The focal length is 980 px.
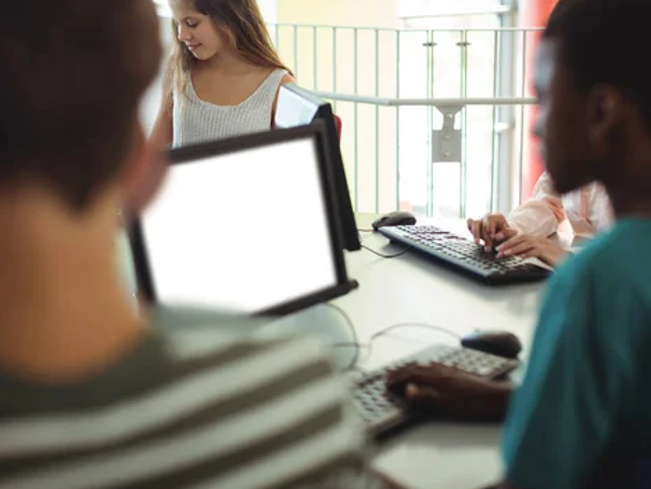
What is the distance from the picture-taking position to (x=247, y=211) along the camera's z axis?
1444mm

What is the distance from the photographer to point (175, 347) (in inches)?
25.3

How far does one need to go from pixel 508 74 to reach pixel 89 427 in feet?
21.1

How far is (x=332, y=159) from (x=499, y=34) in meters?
5.00

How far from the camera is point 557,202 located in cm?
217

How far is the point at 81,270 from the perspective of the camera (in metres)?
0.62

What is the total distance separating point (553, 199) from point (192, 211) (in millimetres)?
1044

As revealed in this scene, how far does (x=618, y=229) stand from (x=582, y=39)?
222mm

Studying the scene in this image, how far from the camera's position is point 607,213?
7.20 feet

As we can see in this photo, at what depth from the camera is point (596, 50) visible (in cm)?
106

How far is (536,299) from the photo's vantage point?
1.74 m

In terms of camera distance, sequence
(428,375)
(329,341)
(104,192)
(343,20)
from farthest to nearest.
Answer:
(343,20) → (329,341) → (428,375) → (104,192)

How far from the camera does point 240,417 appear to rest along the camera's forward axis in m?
0.66

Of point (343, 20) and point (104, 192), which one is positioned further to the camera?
point (343, 20)

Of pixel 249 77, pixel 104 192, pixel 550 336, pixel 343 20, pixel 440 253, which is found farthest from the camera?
pixel 343 20

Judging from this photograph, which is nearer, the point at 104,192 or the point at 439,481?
the point at 104,192

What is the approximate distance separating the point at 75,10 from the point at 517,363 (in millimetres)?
976

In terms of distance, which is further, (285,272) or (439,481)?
(285,272)

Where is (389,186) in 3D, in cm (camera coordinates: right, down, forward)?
(40, -36, 618)

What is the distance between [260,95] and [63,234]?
2.09m

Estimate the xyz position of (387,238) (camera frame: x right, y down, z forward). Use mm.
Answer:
(139, -14, 2180)

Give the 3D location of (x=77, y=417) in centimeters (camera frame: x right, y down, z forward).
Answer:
(-15, 10, 60)

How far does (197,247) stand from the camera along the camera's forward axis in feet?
4.54
